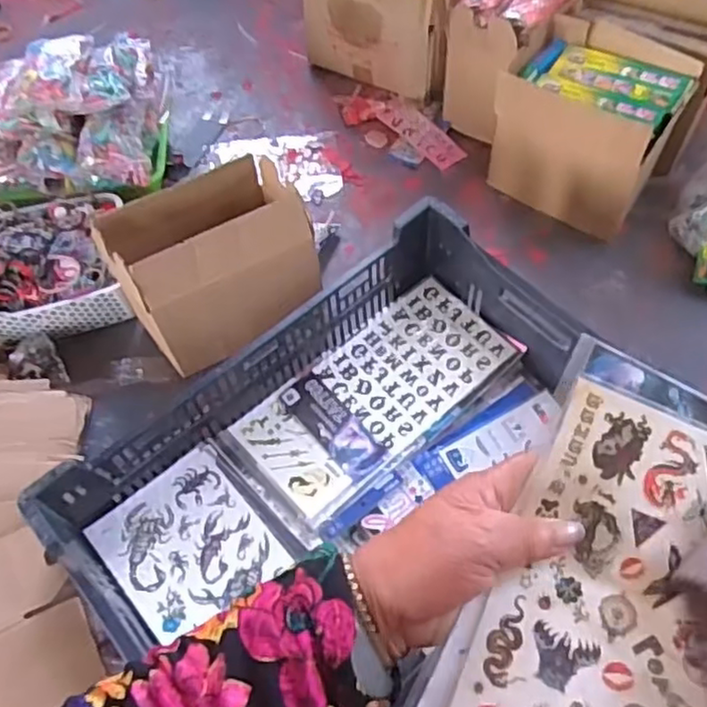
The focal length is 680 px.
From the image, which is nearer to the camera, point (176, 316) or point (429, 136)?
point (176, 316)

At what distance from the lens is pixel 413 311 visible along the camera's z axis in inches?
36.70

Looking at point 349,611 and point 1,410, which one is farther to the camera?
point 1,410

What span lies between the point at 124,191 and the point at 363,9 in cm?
50.6

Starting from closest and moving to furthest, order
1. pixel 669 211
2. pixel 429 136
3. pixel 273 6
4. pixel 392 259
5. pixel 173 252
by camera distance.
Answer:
1. pixel 173 252
2. pixel 392 259
3. pixel 669 211
4. pixel 429 136
5. pixel 273 6

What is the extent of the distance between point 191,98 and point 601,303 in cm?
85.4

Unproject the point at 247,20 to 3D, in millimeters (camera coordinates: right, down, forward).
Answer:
(-223, -702, 1428)

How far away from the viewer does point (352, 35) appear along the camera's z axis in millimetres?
1203

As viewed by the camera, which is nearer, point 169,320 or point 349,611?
point 349,611

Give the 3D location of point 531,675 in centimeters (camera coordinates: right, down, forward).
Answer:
(8.5, 15.3, 32.2)

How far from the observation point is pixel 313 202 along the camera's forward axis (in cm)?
113.5

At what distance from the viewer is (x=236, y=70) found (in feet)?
4.44

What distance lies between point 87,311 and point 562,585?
81.3 centimetres

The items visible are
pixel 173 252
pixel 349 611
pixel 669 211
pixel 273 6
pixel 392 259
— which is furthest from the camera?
pixel 273 6

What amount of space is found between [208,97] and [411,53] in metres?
0.41

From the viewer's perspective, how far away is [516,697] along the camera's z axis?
0.32 metres

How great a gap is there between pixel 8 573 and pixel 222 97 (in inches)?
36.99

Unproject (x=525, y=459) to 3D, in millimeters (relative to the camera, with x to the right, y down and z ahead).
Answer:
(87, 53, 341)

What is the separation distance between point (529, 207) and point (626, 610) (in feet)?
2.87

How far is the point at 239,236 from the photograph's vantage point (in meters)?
0.83

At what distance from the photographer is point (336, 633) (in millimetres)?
309

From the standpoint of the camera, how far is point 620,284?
1018mm

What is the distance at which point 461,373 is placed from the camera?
0.88 meters
